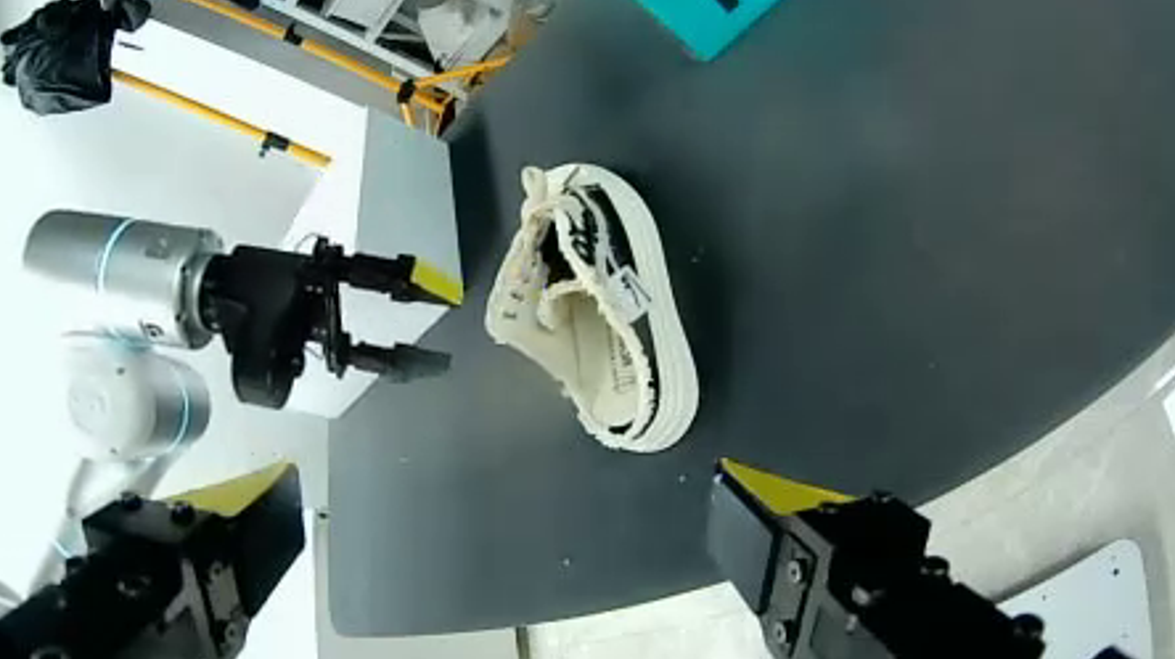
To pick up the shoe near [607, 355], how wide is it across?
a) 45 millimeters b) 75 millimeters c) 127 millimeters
c

